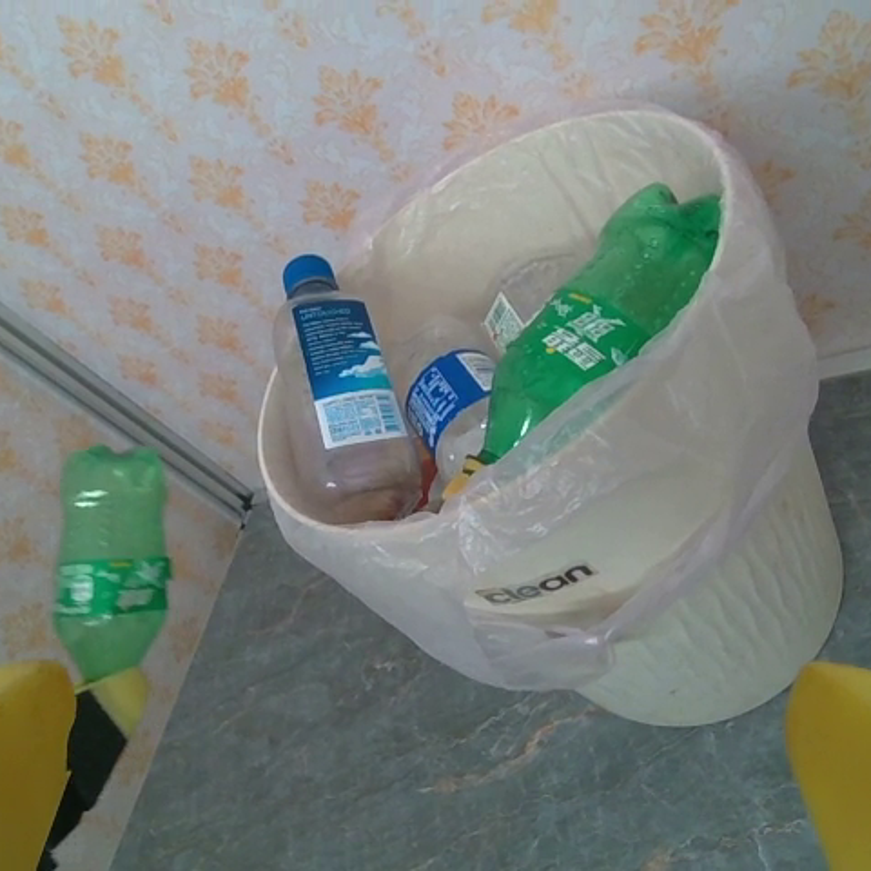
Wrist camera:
Q: Suppose the blue cap located at (309, 273) gets packed so it sits right over the small blue-labelled bottle located at (450, 401). In the photo, does the blue cap located at (309, 273) move right or left?
A: right
Q: Reading the scene right to left like a line of text, which comes first, the small blue-labelled bottle located at (450, 401) or the blue cap located at (309, 273)?
A: the small blue-labelled bottle
Q: Of the statements the green bottle located at (596, 327) is nearer or the blue cap located at (309, 273) is nearer, regarding closeness to the lens, which one holds?
A: the green bottle is nearer
Q: If the camera were level and pointing due south, would the thin pinkish bag located at (568, 527) be toward the west or east?
A: west
